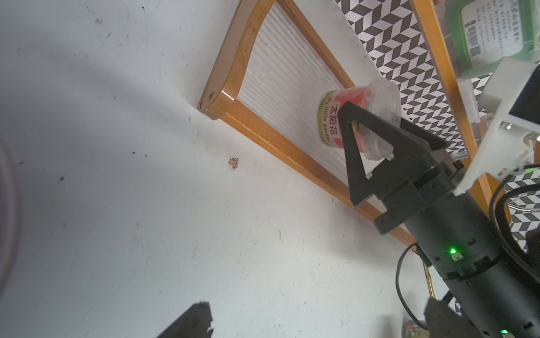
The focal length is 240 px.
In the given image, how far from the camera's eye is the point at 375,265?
343mm

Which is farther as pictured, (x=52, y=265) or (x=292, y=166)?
(x=292, y=166)

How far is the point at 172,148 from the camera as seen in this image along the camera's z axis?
181mm

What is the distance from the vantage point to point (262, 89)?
24.5 centimetres

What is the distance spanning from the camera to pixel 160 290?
156mm

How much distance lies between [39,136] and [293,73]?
23.4 centimetres

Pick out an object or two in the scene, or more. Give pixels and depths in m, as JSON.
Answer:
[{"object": "seed container", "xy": [355, 97], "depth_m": 0.210}]

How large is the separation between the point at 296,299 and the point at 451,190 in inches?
6.52

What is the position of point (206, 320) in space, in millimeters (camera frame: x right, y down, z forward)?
(-24, 56, 96)

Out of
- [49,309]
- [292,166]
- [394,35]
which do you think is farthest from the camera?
[394,35]

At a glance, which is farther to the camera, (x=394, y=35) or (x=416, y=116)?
(x=416, y=116)

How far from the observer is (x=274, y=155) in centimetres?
24.7

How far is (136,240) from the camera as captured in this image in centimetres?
15.5

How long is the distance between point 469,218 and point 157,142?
0.232 meters

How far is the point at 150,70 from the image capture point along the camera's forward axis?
18.4cm

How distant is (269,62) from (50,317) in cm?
24.3

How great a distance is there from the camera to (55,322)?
0.416ft

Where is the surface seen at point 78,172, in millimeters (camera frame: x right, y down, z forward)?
(-101, 2, 146)
